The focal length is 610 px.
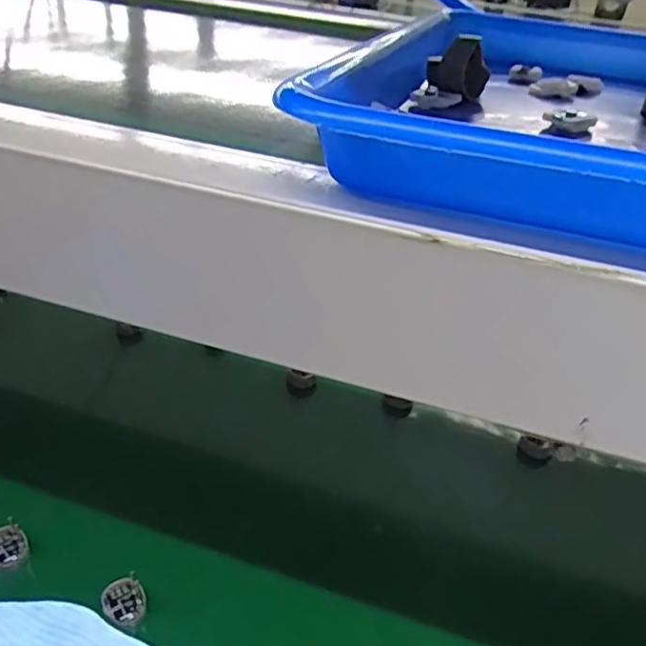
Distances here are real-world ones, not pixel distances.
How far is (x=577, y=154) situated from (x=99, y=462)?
1.096m

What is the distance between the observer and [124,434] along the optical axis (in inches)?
41.94

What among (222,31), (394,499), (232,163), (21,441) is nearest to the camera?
(232,163)

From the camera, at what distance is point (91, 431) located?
40.63 inches

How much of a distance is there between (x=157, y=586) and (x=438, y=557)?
1.953 ft

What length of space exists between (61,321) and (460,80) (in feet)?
2.028

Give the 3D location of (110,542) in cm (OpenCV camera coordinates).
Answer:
(-15.4, 16.0, 44.3)

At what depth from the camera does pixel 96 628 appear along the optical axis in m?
0.349

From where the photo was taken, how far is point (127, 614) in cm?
38.7

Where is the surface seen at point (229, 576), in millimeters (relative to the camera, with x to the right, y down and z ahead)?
(-65, 177, 426)

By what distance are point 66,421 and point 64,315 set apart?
1.078ft

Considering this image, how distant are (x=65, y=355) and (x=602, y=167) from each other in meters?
0.838

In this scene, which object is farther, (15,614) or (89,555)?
(89,555)

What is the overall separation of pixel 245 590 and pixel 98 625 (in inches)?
4.09

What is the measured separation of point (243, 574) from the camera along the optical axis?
1.401 ft

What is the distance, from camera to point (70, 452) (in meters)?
1.056

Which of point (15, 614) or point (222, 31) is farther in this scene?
point (222, 31)

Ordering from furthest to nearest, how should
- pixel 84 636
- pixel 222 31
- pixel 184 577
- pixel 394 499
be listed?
pixel 394 499 → pixel 222 31 → pixel 184 577 → pixel 84 636

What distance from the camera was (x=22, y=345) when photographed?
0.813 m

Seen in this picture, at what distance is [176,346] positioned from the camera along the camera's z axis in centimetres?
88.6

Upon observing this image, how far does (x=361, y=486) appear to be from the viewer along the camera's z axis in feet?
3.415

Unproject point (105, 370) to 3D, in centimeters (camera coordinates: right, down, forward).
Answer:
(-33.5, 7.3, 94.3)
